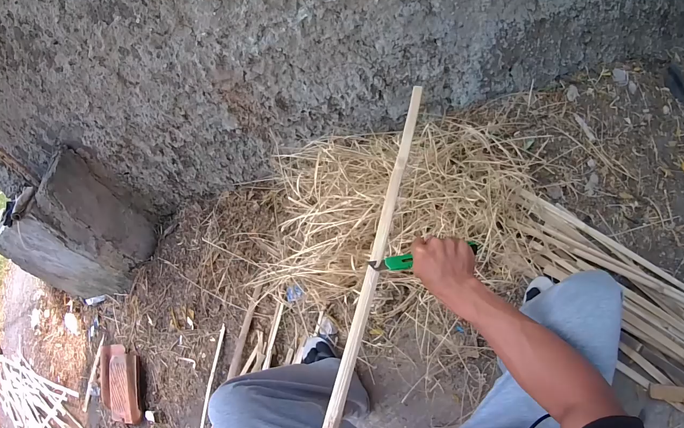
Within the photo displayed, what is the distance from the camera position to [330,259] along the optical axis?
0.853m

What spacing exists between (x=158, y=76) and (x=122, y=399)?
46.86 inches

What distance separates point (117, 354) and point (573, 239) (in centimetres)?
164.3

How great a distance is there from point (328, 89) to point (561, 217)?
2.540ft

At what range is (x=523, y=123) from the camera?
94.5 centimetres

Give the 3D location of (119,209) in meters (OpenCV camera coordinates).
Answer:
(-0.856, 0.001, 1.075)

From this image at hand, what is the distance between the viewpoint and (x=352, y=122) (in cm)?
103.7

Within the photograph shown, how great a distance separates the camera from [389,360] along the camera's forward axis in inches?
32.49

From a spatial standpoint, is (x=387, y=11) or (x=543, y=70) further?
(x=543, y=70)

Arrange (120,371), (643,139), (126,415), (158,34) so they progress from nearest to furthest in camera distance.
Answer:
1. (158,34)
2. (643,139)
3. (126,415)
4. (120,371)

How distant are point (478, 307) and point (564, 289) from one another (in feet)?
0.418

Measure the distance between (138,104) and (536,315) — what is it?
109.1 cm

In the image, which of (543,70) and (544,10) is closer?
(544,10)

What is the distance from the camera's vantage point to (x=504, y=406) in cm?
37.4

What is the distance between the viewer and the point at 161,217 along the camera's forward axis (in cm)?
123.8

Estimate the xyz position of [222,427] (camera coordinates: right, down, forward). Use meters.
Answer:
(-0.179, 0.321, 0.398)

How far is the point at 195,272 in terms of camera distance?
109.7 centimetres

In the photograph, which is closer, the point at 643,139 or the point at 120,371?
the point at 643,139

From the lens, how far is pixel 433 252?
44.5 centimetres

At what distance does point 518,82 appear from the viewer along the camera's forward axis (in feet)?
3.198

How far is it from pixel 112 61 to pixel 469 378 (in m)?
1.271

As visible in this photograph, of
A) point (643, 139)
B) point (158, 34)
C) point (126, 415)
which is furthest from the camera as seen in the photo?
point (126, 415)

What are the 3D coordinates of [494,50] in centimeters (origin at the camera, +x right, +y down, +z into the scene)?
(47.4, -50.1, 86.2)
